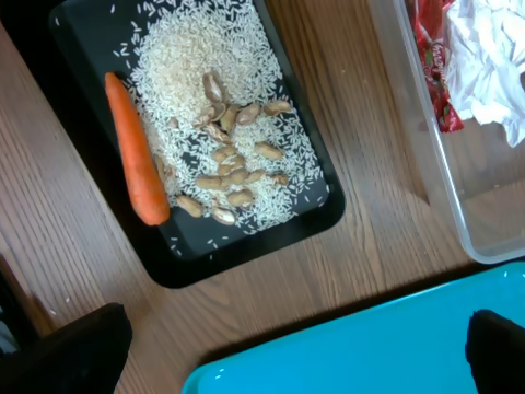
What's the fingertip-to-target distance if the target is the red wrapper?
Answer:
about 26.5 centimetres
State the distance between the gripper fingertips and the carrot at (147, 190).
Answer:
about 25.4 centimetres
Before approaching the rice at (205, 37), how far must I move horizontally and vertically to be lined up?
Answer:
8.0 centimetres to the left, 6.3 centimetres up
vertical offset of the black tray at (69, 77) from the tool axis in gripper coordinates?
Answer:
3.3 centimetres up
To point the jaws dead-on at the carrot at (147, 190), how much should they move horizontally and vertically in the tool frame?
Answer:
13.3 centimetres to the left, 5.8 centimetres down
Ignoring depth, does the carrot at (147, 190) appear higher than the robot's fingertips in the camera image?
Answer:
yes
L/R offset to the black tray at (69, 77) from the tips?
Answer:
19.7 centimetres to the left
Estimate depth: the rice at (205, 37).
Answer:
about 29.6 centimetres
